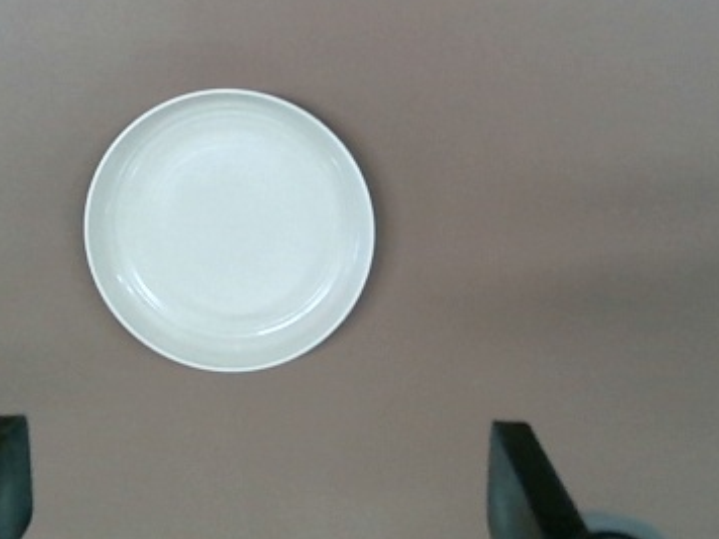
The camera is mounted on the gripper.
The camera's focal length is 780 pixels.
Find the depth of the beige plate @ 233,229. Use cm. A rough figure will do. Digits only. 56
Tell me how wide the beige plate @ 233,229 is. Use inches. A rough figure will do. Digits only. 8
